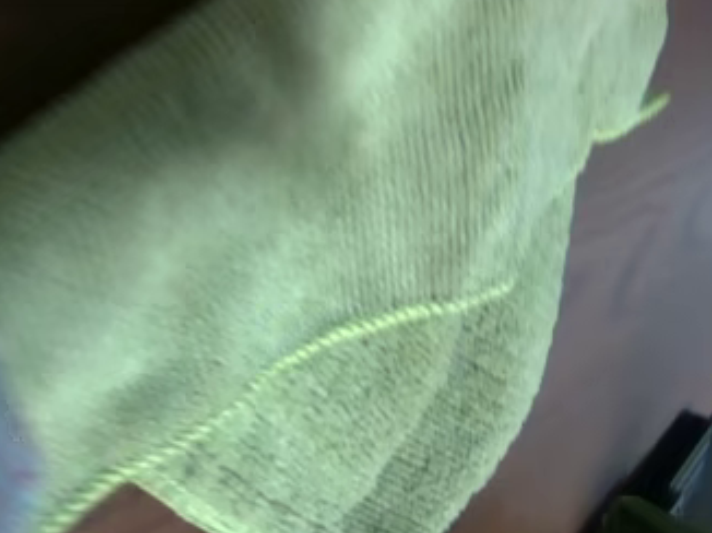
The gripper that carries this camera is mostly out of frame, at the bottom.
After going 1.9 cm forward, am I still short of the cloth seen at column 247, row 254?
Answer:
yes
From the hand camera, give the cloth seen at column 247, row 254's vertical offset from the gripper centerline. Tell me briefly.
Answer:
You need 2.1 cm up.
